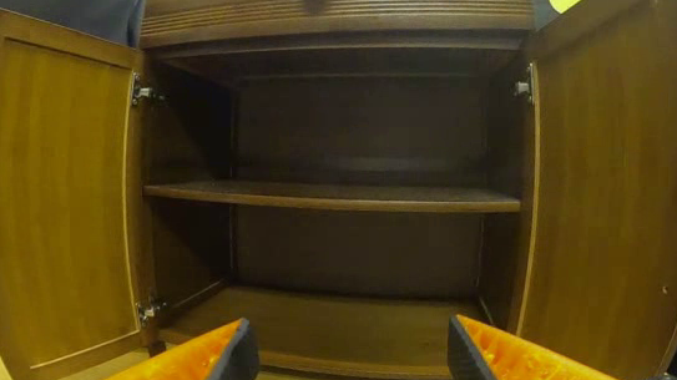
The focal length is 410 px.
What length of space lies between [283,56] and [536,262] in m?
0.465

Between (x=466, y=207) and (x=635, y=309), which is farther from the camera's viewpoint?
(x=466, y=207)

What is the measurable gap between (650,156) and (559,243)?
0.605 feet

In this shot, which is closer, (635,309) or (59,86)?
(635,309)

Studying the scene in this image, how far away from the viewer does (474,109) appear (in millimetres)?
786

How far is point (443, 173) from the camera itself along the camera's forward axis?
818mm

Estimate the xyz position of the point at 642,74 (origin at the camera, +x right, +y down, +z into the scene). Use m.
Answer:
(0.220, -0.088, 0.216)

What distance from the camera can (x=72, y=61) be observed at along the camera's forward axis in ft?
1.315

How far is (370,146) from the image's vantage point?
33.28 inches

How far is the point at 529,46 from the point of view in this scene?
425mm

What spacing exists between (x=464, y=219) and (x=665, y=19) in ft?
2.285

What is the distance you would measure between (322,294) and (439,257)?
0.279 meters

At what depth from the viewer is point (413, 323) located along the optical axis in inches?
28.35

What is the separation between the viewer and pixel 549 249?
403 mm

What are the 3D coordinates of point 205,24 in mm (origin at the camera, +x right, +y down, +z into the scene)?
(-188, -255, 488)

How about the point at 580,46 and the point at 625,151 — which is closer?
the point at 625,151

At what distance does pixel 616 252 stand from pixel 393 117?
620 millimetres

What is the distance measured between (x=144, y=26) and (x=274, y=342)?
0.599 metres

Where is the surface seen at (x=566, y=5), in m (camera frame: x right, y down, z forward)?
(0.734, -0.650, 1.001)

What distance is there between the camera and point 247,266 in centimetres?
95.2

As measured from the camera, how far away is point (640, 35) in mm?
209

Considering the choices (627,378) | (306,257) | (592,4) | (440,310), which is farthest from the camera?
(306,257)

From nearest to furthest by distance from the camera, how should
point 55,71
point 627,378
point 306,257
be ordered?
point 627,378 → point 55,71 → point 306,257
